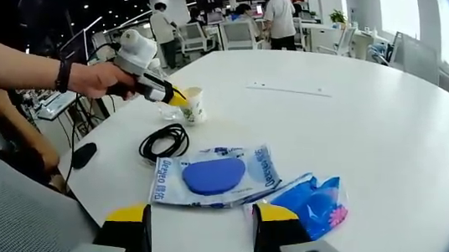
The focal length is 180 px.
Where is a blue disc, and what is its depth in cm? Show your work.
Location: (214, 177)
Edges: (184, 181), (243, 173)
Size in pixels = sqrt((243 - 184)**2 + (181 - 173)**2) = 60 px
Real size ~ 10.0 cm
Depth = focal length * real size / size in pixels = 180 * 10.0 / 60 = 30.0 cm
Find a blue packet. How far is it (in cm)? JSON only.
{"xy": [312, 205], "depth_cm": 18.7}
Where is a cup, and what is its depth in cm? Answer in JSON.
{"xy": [193, 105], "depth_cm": 41.7}
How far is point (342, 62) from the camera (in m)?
0.636
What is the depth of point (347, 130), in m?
0.295
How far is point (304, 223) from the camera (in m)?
0.179
